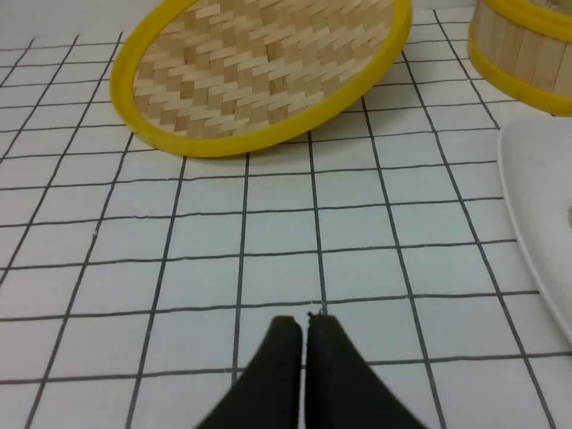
Can you tell how far the plate at (540, 280) is from the camera? I need it in centimetres. 27.1 cm.
Estimate the camera's range to point (238, 289). I need it in centimetres. 30.5 cm.
I'm checking: point (204, 84) further than 110 cm from the camera? Answer yes or no. No.
Depth to point (50, 44), please. I need it in centimetres. 57.8 cm.
Distance of the plate at (540, 280) relative to point (204, 84)? I need it in centimetres. 31.6 cm.
distance from camera to point (197, 173)? I need it in centimetres. 39.1 cm.
Estimate the true distance between point (238, 289) and point (477, 21). I need it in centimetres. 33.3 cm.
Which is closer: point (477, 21), point (21, 320)? Point (21, 320).
